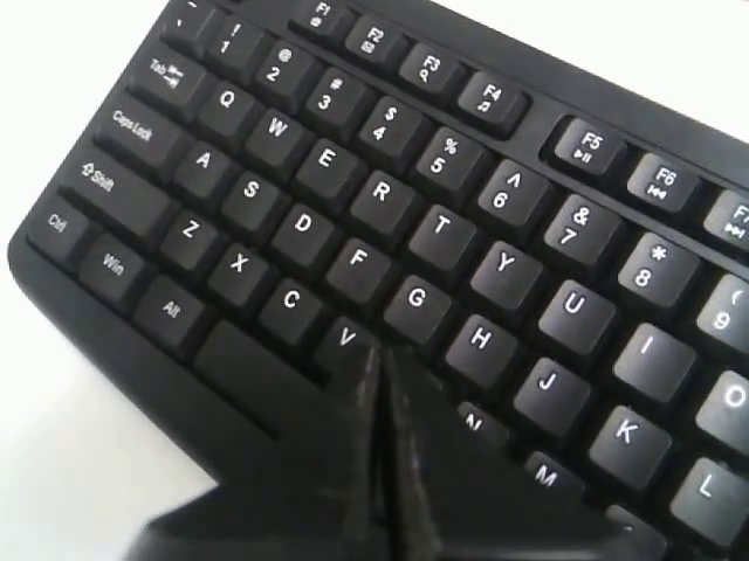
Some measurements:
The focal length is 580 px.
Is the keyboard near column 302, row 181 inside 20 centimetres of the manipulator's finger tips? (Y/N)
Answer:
Y
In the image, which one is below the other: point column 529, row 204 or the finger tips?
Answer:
the finger tips
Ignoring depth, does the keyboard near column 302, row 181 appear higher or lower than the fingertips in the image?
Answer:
higher
